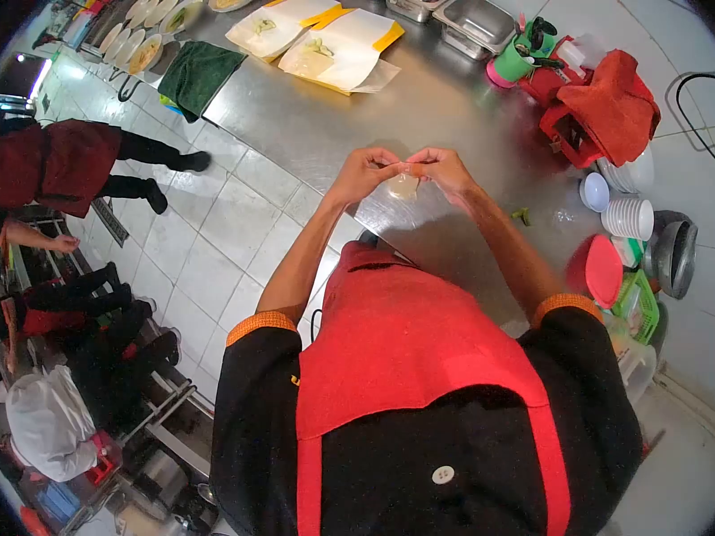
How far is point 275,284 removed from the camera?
1.254 feet

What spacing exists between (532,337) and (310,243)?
348 millimetres

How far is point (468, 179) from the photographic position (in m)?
0.382

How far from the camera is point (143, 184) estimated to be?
4.606ft

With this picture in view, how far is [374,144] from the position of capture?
50.4 cm

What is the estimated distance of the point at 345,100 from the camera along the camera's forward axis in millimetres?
494

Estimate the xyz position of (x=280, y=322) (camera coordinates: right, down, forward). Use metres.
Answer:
(-0.104, 0.072, 0.356)

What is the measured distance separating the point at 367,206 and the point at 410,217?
8.8 cm

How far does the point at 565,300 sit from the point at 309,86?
62.0 centimetres

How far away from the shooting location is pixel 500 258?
0.384 metres

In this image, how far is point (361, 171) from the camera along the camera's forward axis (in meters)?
0.404

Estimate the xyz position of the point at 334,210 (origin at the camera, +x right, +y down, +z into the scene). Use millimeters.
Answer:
(-35, -86, 407)

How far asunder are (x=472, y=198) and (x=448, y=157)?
0.083m

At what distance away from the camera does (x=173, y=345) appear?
5.307ft

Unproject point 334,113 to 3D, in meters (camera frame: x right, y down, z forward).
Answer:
(-0.049, -0.319, 0.501)

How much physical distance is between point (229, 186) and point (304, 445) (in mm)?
1593

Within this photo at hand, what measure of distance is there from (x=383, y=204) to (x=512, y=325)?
0.385 meters

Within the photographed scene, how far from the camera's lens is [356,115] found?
49.4 centimetres
